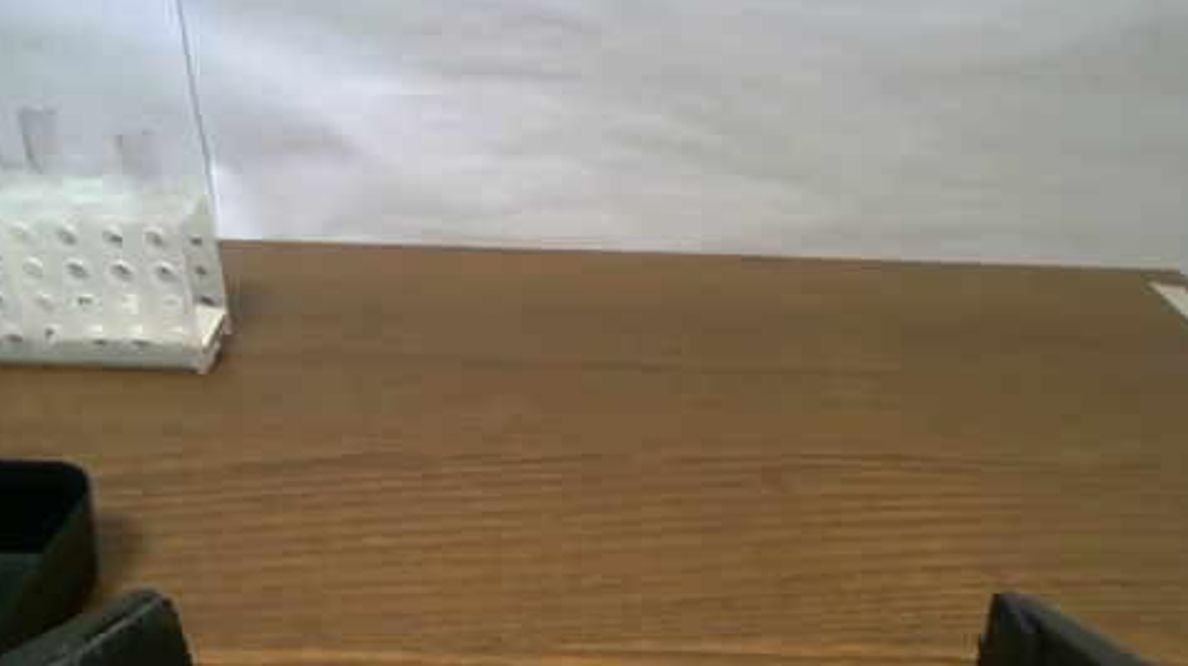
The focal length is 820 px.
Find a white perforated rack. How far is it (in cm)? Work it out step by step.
Location: (23, 268)
Edges: (14, 360), (17, 173)
Size in the image = √((17 − 14)² + (360 − 173)²) = 187 px
Real size ≈ 9.9 cm
Distance from the camera = focal length × real size ÷ size in the image = 820 × 9.9 ÷ 187 = 43.4 cm
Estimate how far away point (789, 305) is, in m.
0.574
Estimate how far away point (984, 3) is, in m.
0.548
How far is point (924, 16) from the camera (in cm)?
55.0
